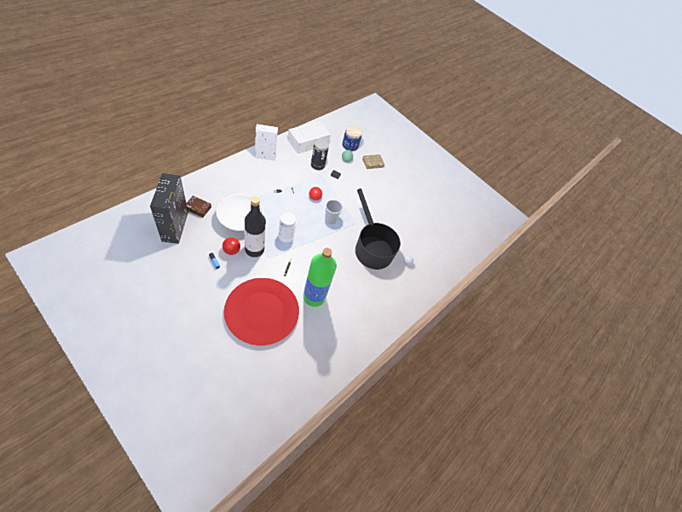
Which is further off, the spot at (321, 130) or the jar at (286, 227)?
The spot at (321, 130) is the farther one.
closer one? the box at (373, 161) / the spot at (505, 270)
The box at (373, 161), by the look of it.
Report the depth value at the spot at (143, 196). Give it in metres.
The depth is 1.59 m.
